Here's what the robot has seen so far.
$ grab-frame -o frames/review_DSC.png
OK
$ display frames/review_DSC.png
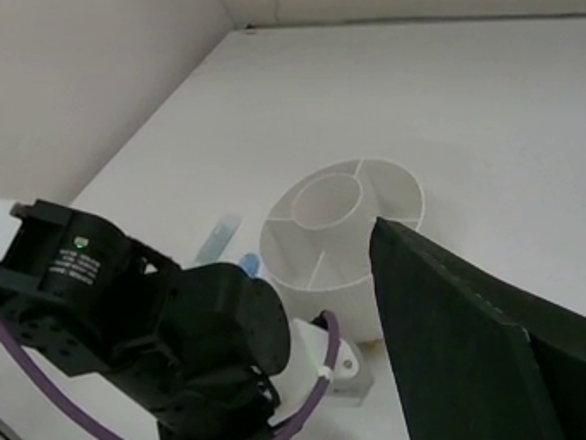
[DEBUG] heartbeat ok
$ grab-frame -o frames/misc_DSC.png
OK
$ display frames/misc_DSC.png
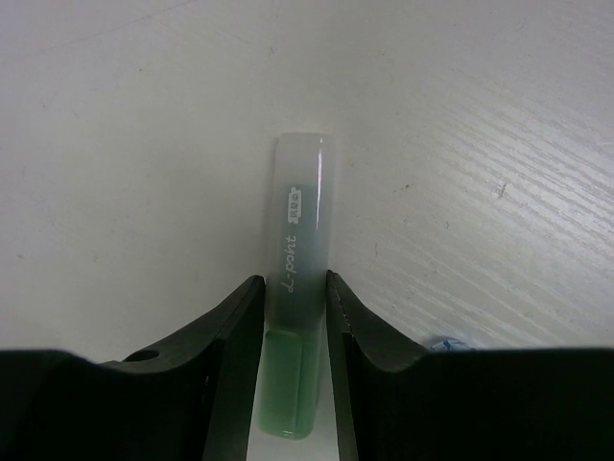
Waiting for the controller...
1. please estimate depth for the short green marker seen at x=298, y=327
5.6 inches.
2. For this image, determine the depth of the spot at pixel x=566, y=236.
5.3 inches.
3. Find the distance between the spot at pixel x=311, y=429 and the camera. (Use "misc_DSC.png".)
5.9 inches.
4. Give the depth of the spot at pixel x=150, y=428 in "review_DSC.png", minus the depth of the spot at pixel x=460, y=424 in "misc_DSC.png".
23.8 inches.
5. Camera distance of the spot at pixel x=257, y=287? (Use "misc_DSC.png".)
5.0 inches.
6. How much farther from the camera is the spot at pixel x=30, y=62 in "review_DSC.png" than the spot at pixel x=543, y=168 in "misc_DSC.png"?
31.2 inches.
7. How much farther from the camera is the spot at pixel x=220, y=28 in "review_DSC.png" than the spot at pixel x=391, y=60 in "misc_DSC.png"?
41.0 inches.
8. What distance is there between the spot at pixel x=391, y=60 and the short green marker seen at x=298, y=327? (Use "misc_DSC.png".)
4.2 inches.
